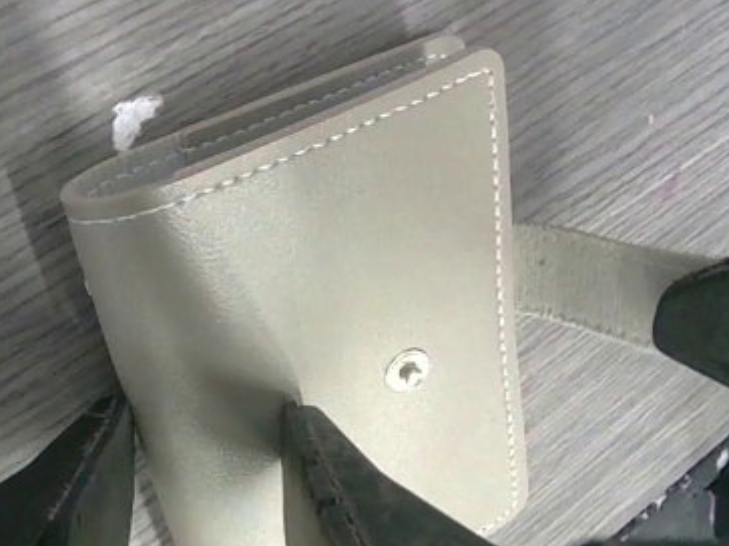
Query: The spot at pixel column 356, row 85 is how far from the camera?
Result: roughly 15.1cm
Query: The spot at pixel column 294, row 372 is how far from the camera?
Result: roughly 14.3cm
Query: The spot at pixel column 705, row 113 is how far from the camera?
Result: roughly 23.0cm
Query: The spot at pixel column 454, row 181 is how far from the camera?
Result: roughly 14.7cm
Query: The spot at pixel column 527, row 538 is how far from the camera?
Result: roughly 25.0cm
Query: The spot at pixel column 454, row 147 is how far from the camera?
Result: roughly 14.4cm
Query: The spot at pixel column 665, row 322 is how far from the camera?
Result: roughly 16.1cm
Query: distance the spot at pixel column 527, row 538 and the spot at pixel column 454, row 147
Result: roughly 14.5cm
